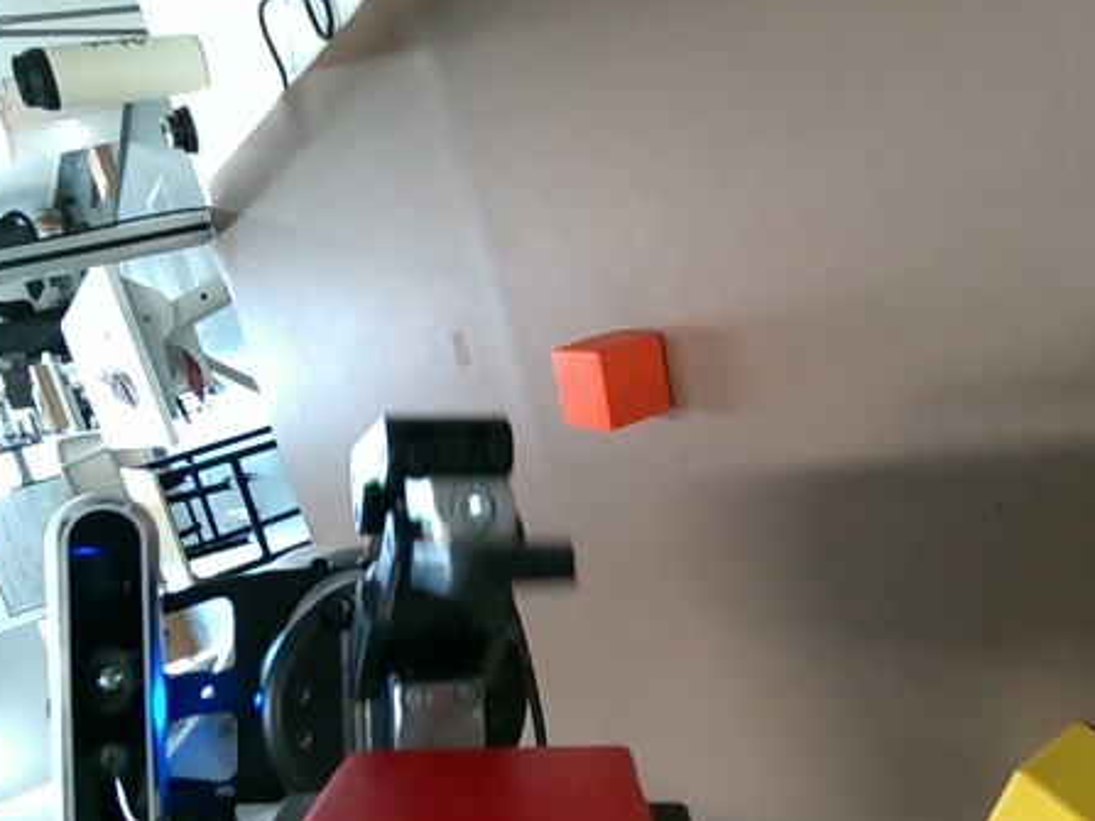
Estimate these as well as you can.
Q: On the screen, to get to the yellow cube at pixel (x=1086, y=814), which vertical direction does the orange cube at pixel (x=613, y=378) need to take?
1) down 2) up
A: 1
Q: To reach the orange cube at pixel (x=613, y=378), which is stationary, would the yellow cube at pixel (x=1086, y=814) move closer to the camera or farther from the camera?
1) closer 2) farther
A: 2
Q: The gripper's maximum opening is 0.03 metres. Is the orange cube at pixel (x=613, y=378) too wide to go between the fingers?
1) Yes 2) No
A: 1
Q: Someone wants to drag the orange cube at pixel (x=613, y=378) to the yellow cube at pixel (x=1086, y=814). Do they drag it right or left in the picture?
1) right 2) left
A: 1
